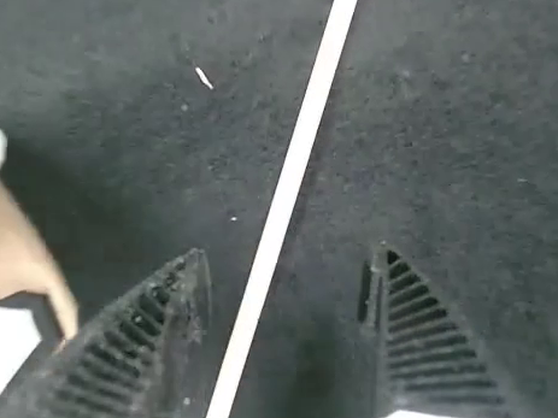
In this image, the depth of the spot at (172,296) is roughly 11.2 cm.
Between the thin stick @ (319,84) and the spot at (485,136), the distance is 4.8 cm.
In camera coordinates, the thin stick @ (319,84) has a depth of 15.1 cm.
In this image, the depth of the spot at (128,82) is roughly 14.9 cm.
